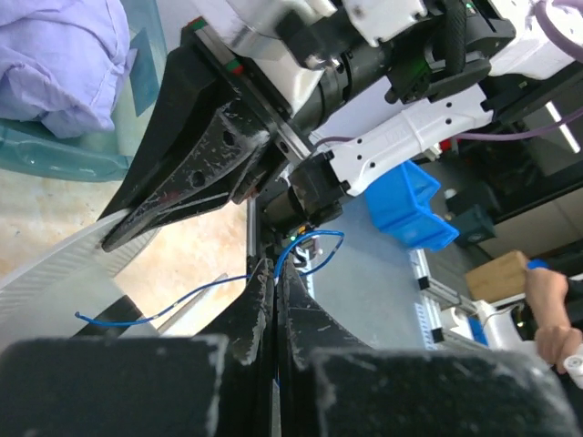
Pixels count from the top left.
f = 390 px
(1) Estimate the real-world distance between pixel (488, 167) and pixel (393, 345). Tell me briefly.
Solution: It comes to 4294mm.
(2) Compared with pixel (116, 325), is pixel (22, 27) closer to the camera? Answer yes or no.
Solution: no
(3) What is the depth value of pixel (393, 345)? Tell me briefly.
Solution: About 730mm from the camera.
(4) Judge whether pixel (488, 167) lies more than 7000mm away from the camera. Answer yes or no.
Solution: no
